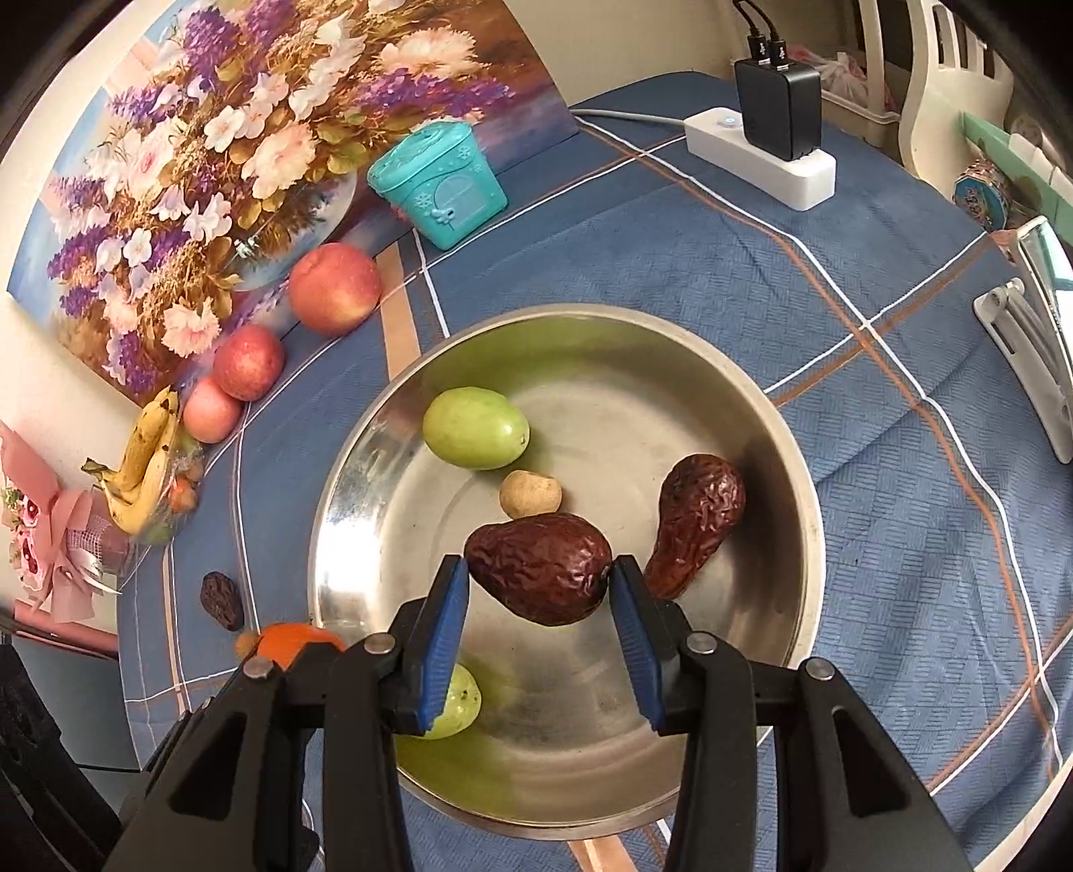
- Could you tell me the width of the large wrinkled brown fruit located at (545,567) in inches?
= 1.5
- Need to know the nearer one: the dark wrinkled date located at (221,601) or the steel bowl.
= steel bowl
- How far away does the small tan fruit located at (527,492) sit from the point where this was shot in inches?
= 6.7
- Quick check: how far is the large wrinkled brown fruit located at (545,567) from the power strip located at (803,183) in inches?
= 10.3
